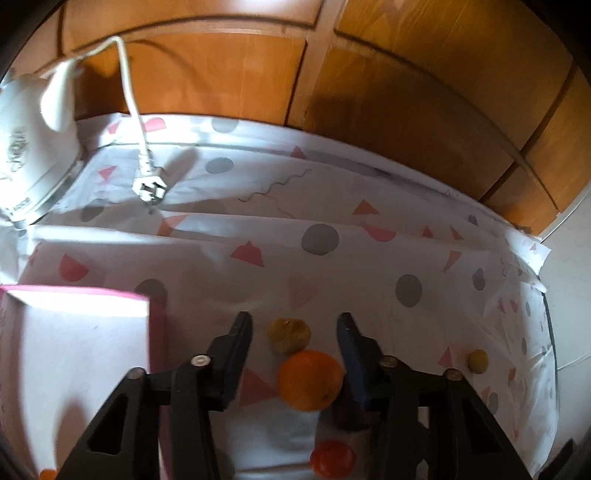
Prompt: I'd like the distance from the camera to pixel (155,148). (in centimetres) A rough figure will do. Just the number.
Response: 21

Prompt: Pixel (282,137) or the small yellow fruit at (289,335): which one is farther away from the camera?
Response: pixel (282,137)

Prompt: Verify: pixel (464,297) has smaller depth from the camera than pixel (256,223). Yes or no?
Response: no

